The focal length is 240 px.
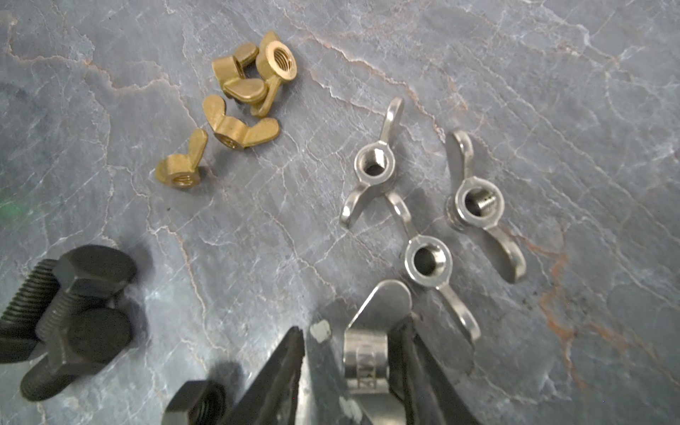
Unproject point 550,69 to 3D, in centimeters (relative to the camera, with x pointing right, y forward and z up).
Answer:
(9.8, 11.3, 6.0)

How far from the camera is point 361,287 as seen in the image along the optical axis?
4.14 inches

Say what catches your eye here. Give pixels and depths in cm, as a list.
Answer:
- silver wing nut (363,357): 8.2 cm

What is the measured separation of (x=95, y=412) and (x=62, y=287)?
0.06 metres

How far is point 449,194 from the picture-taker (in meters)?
0.11

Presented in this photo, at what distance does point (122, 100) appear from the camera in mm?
153

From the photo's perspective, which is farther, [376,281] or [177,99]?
[177,99]

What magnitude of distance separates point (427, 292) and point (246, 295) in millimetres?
82

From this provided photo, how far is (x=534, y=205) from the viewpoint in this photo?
10.2 centimetres

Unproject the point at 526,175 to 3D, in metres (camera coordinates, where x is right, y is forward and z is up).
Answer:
(0.079, 0.105, 0.013)

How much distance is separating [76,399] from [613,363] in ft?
0.75

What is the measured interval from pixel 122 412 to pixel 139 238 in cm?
7.5

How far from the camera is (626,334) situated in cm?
8.7

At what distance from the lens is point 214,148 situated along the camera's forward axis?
13.3cm

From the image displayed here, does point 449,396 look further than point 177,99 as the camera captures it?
No

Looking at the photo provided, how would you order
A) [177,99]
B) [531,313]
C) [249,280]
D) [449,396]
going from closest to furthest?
[449,396] < [531,313] < [249,280] < [177,99]

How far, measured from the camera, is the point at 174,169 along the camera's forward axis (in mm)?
119

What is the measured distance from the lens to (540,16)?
0.12 meters
